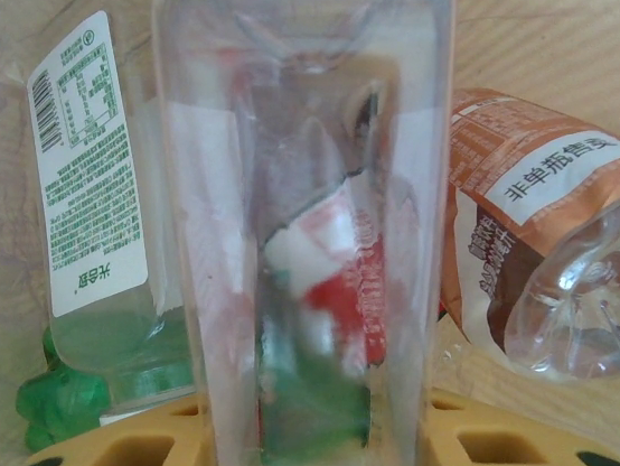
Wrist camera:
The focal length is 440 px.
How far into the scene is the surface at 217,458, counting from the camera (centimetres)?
7 cm
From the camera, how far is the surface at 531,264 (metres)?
0.08 m
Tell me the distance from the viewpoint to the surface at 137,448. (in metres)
0.07 m
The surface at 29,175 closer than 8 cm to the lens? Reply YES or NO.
NO
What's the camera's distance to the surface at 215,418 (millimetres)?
73 mm
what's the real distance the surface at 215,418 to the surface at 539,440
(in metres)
0.05 m
